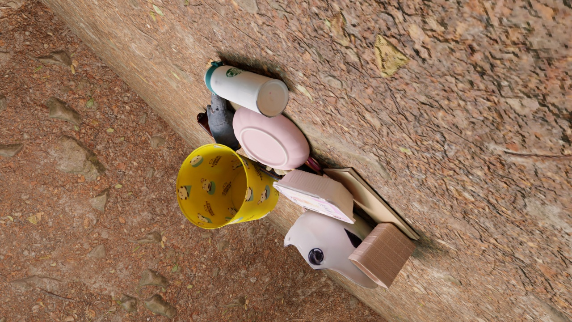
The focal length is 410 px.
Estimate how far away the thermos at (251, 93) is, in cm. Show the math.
Opposite edges: (204, 74), (287, 102)
Physical size across the line of sight ~ 16.7 cm
Size in pixels = sqrt((287 - 204)**2 + (102 - 74)**2) = 88 px
Depth = focal length * physical size / size in pixels = 410 * 16.7 / 88 = 77.8 cm
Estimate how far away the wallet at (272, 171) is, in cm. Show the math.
Opposite edges: (256, 162), (282, 178)
Physical size across the line of sight ~ 8.7 cm
Size in pixels = sqrt((282 - 256)**2 + (178 - 162)**2) = 31 px
Depth = focal length * physical size / size in pixels = 410 * 8.7 / 31 = 115.1 cm
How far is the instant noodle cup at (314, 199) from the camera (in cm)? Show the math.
Opposite edges: (273, 182), (352, 210)
Physical size across the line of sight ~ 19.0 cm
Size in pixels = sqrt((352 - 273)**2 + (210 - 182)**2) = 84 px
Depth = focal length * physical size / size in pixels = 410 * 19.0 / 84 = 92.7 cm
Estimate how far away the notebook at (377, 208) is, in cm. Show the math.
Opposite edges: (341, 168), (411, 239)
Physical size across the line of sight ~ 21.7 cm
Size in pixels = sqrt((411 - 341)**2 + (239 - 168)**2) = 100 px
Depth = focal length * physical size / size in pixels = 410 * 21.7 / 100 = 89.0 cm
